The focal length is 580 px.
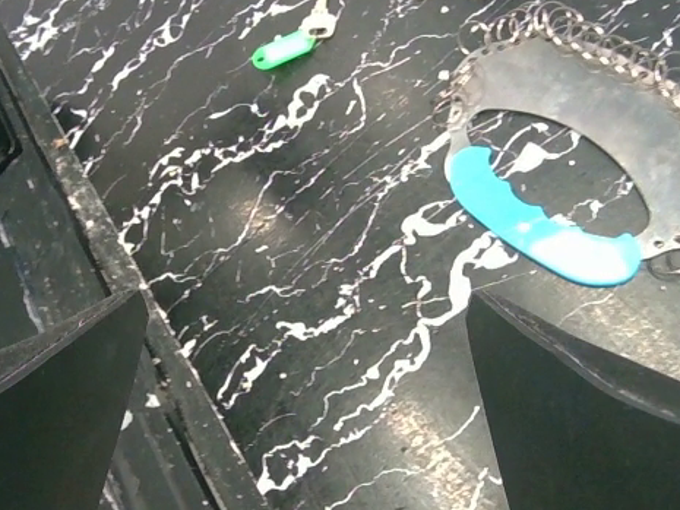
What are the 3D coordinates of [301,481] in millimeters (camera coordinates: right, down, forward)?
(-23, 135, 348)

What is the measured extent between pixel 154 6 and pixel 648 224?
42.5cm

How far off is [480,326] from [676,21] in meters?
0.279

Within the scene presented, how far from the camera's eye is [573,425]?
95mm

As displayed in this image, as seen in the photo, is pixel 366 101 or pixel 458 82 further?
pixel 366 101

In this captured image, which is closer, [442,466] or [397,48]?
[442,466]

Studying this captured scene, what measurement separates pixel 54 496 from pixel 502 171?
0.977 ft

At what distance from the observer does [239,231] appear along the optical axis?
0.403 m

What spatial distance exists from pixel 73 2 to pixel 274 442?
459 millimetres

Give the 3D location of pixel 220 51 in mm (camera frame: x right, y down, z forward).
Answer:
(-96, -163, 447)

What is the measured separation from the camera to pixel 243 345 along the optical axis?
382 millimetres

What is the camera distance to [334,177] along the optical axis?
0.384 meters

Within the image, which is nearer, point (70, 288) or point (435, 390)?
point (435, 390)

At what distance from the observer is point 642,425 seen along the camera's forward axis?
75mm

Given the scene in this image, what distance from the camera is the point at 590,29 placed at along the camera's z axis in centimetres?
33.9

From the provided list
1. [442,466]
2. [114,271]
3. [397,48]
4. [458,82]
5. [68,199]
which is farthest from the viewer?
[68,199]

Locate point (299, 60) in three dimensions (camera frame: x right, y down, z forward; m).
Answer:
(-0.030, -0.143, 0.415)

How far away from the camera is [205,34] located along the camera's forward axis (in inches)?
18.01

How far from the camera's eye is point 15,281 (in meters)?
0.479

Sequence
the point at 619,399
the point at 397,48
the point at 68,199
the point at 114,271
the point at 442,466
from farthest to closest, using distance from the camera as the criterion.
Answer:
the point at 68,199 > the point at 114,271 > the point at 397,48 > the point at 442,466 > the point at 619,399

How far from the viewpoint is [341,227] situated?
1.226 feet

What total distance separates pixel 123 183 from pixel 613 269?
358 mm

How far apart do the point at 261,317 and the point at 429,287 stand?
11.4 cm
